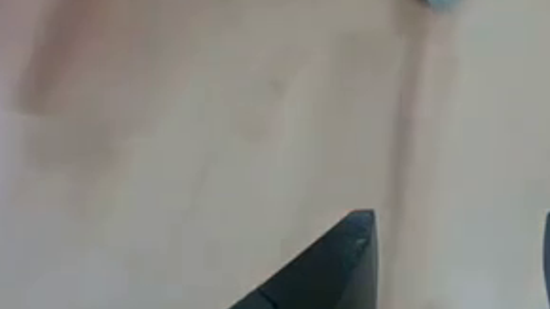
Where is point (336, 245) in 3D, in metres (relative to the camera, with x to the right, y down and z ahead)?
(0.009, 0.013, 0.091)

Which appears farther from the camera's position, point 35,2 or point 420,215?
point 35,2

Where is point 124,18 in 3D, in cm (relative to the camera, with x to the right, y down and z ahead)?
(-4.7, -4.4, 20.9)

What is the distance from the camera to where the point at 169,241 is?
0.18 metres

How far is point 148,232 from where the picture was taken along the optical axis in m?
0.18

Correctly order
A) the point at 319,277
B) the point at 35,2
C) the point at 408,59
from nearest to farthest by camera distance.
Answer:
1. the point at 319,277
2. the point at 408,59
3. the point at 35,2

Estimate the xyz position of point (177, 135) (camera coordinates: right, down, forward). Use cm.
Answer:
(-2.8, -0.6, 19.2)

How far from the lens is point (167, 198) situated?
0.19 m

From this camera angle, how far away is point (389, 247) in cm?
17.3

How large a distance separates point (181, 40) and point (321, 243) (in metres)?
0.13

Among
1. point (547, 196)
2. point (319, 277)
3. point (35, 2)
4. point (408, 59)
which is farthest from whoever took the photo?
point (35, 2)

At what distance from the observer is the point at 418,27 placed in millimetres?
194

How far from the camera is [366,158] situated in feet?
0.60

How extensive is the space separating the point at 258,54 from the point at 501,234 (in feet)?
0.30

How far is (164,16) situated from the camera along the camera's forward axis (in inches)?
8.15

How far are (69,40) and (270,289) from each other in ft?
0.51

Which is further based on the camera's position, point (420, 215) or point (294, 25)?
point (294, 25)

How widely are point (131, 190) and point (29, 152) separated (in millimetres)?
33

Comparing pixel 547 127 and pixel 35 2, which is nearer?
pixel 547 127

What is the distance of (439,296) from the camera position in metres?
0.17

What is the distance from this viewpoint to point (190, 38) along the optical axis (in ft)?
0.67

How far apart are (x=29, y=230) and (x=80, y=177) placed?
0.02 metres

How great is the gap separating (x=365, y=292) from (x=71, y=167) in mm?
129
